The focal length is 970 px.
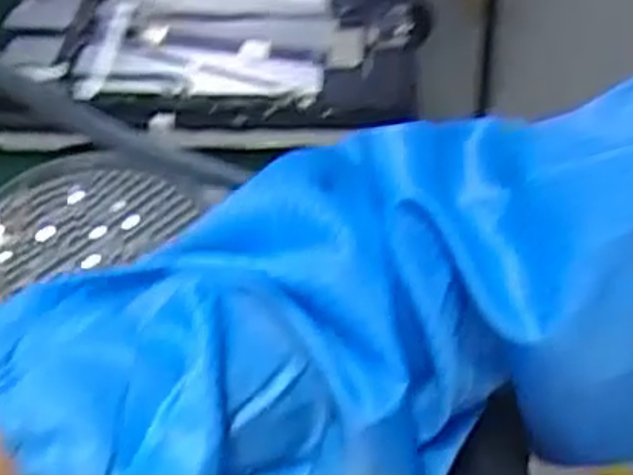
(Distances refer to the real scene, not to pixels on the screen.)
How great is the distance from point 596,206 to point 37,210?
0.272 metres

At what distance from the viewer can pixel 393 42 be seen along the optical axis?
0.532 m

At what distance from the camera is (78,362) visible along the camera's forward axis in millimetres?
273

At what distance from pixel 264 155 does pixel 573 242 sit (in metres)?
0.227

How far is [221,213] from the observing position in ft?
1.079

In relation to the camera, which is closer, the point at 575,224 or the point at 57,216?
the point at 575,224

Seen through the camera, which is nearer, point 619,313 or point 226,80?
point 619,313

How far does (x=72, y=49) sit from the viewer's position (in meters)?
0.539

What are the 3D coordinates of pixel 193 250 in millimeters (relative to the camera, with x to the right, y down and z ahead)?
(-40, 4, 318)

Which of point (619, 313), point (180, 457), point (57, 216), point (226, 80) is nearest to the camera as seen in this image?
point (180, 457)

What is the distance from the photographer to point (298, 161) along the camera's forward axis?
0.335m

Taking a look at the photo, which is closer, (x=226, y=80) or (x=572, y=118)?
(x=572, y=118)

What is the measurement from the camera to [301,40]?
1.793ft

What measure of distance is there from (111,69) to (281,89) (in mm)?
96

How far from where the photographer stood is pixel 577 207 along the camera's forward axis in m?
0.311

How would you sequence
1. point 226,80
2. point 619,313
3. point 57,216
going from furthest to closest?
point 226,80, point 57,216, point 619,313

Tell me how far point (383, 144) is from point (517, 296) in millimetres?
70

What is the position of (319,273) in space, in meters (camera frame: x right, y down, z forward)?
(0.000, 0.011, 0.294)

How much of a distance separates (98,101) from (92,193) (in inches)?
2.35

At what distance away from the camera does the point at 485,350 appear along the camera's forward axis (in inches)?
13.77

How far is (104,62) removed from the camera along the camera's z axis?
1.722 feet

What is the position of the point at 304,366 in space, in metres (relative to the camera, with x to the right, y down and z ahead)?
(-0.004, 0.040, 0.308)

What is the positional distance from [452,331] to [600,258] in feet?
0.194
